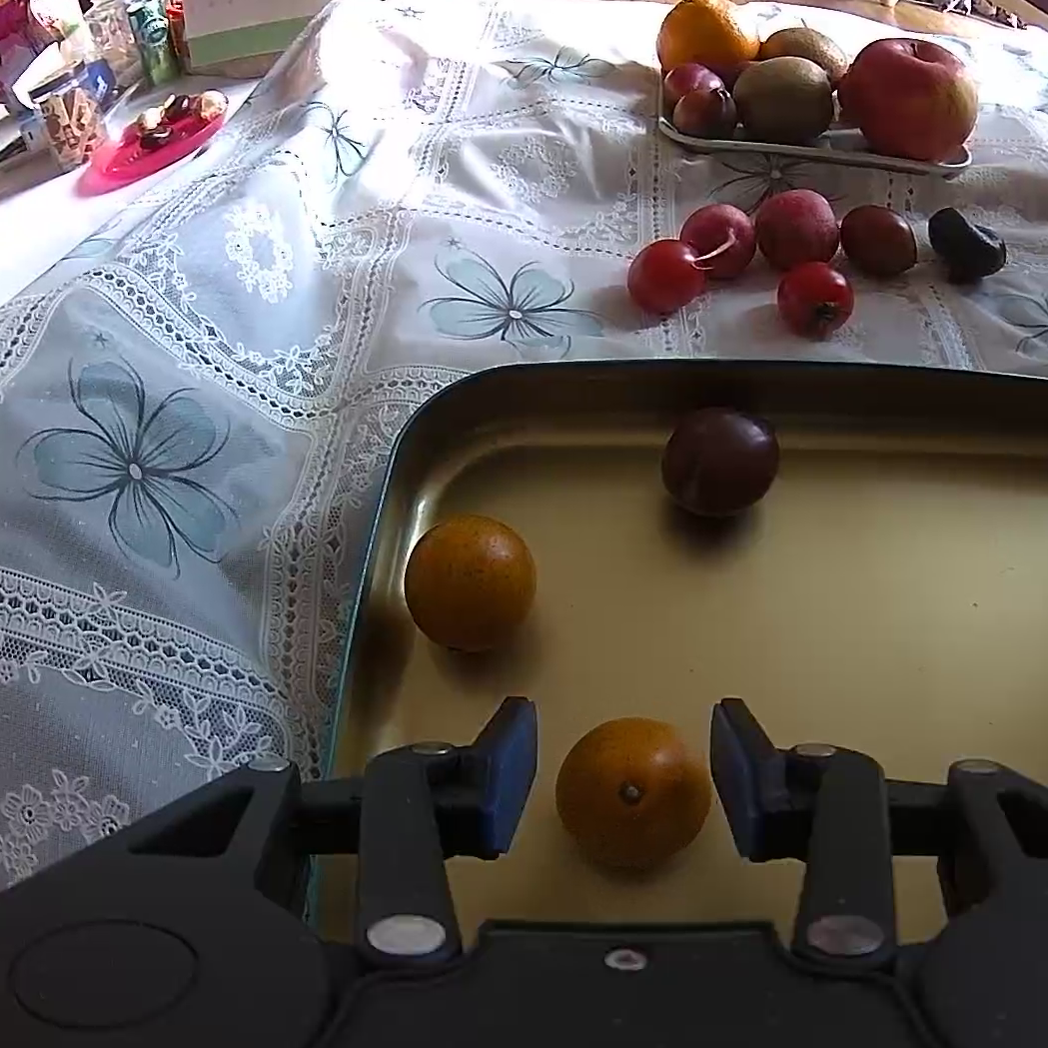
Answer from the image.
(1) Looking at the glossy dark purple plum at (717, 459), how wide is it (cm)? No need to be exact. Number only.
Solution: 4
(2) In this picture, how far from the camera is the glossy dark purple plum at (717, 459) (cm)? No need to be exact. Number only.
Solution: 23
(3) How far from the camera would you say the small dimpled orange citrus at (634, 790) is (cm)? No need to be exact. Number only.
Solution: 17
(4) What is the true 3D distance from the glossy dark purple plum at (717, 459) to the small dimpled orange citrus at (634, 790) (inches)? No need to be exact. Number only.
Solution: 4
